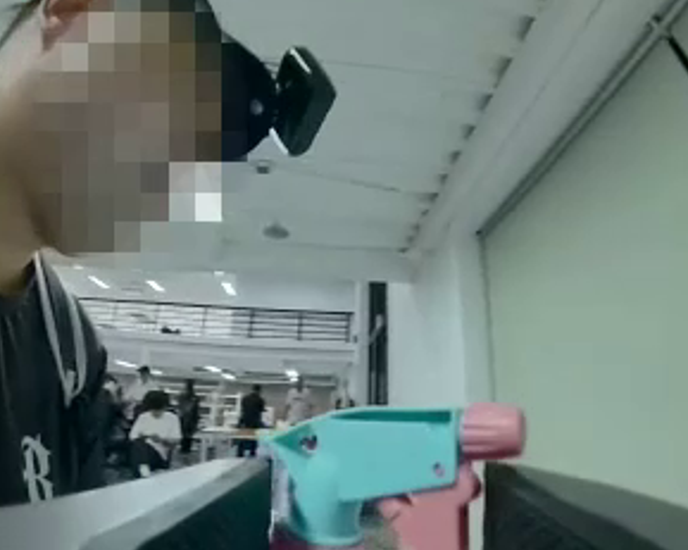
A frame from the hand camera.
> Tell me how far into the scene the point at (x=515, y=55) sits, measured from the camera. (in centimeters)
145.4 centimeters
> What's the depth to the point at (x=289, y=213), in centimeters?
281.9 centimeters
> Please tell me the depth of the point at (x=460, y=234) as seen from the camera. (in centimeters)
241.6 centimeters
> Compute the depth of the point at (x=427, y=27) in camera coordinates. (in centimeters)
141.5 centimeters
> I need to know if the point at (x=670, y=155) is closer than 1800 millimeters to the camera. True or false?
true
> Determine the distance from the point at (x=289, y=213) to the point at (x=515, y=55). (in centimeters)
192.8 centimeters
